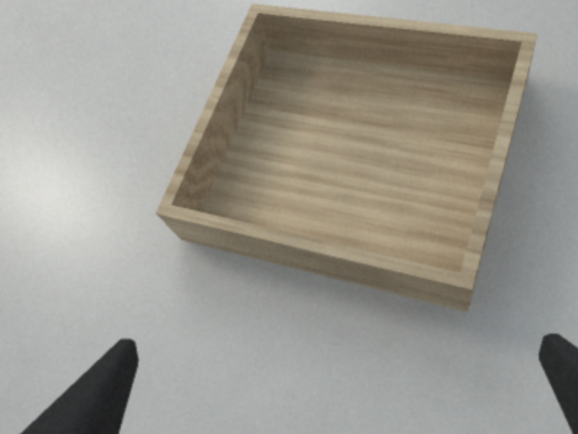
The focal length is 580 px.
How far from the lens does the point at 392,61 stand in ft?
1.224

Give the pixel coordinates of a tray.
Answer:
(355,149)

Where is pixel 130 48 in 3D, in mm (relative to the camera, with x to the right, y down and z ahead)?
(-118, -124, 443)

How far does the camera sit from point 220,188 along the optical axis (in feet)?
1.194

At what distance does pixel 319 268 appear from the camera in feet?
1.034

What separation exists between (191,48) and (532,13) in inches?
9.12

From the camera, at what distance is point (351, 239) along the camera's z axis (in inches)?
12.89

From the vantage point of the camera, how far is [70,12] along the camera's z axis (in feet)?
1.563

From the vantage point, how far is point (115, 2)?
0.469m

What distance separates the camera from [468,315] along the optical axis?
0.296 m

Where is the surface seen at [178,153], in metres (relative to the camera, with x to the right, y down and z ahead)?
(-0.073, -0.041, 0.388)

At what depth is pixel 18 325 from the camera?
35.7 cm
